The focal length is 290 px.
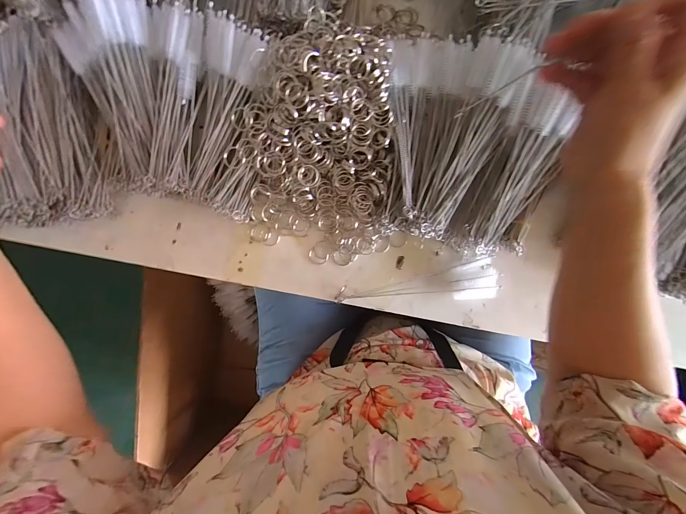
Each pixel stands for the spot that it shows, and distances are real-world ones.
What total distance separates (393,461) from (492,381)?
0.224 metres

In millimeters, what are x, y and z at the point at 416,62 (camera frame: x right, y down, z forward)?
(83, -221, 332)

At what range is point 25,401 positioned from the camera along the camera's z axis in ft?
0.804

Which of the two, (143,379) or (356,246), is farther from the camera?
(143,379)

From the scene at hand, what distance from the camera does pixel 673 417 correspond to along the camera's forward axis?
22.8 centimetres

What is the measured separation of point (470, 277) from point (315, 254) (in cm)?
19.9

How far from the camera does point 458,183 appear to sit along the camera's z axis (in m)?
0.340

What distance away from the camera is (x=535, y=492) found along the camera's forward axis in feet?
0.572

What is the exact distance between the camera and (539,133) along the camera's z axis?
312mm

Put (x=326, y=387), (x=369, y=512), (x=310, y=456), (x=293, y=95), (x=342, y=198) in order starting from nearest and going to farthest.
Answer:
(x=369, y=512), (x=310, y=456), (x=326, y=387), (x=293, y=95), (x=342, y=198)

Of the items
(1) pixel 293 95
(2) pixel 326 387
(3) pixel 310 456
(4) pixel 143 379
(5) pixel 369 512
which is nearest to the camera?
(5) pixel 369 512

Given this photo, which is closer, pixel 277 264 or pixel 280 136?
pixel 280 136

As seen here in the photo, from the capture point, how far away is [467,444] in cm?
20.4

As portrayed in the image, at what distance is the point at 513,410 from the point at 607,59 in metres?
0.359

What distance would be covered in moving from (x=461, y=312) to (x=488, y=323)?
40 millimetres

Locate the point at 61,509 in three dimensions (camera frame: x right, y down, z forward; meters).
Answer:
(-0.195, 0.175, 0.203)

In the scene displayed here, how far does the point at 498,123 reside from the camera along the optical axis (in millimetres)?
324

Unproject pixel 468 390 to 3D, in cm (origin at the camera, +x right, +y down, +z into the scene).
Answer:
(11.0, 11.7, 25.6)

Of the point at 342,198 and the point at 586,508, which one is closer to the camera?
the point at 586,508

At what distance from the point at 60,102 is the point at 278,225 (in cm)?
28.8

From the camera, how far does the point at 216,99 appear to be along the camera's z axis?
1.119 ft

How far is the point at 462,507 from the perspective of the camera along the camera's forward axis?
0.549 feet

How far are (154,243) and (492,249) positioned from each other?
432 mm
